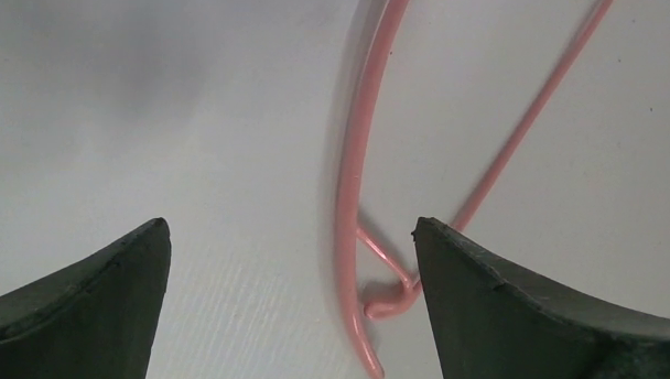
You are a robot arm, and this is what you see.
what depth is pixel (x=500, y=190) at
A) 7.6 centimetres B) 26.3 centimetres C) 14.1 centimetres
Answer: B
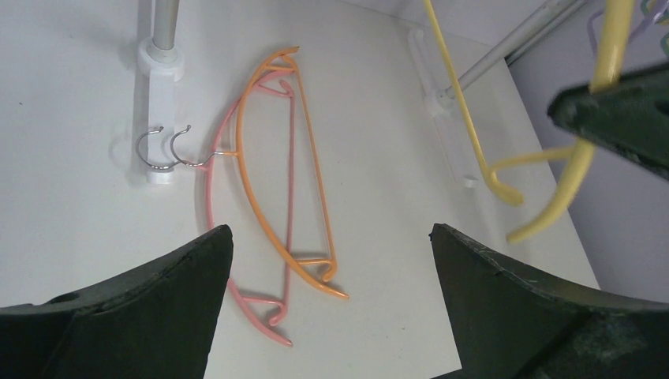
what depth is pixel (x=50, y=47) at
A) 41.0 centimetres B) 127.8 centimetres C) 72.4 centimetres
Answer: A
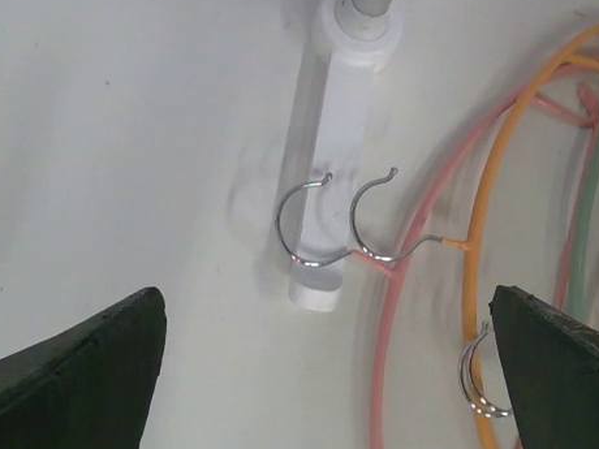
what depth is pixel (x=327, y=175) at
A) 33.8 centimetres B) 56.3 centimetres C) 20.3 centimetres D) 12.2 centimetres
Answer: A
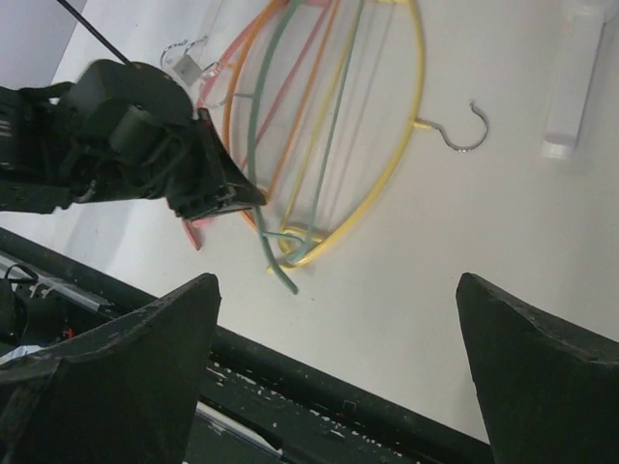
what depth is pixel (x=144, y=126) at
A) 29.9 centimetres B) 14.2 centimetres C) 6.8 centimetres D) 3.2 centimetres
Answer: A
